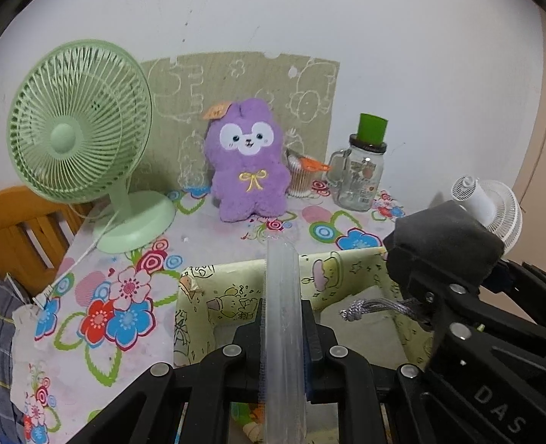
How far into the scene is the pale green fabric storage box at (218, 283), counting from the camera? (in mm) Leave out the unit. 190
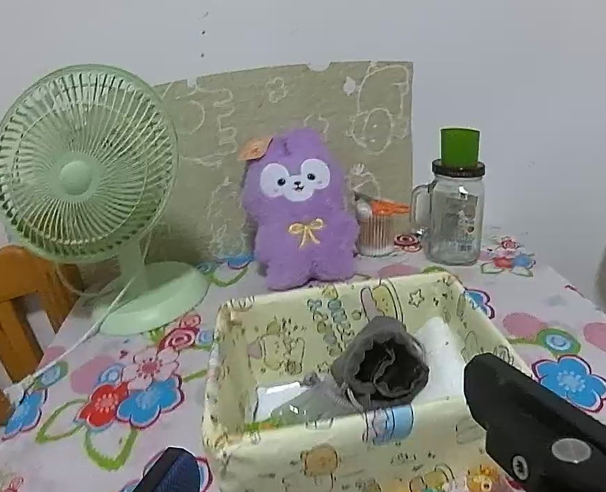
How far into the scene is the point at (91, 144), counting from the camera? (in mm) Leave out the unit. 385
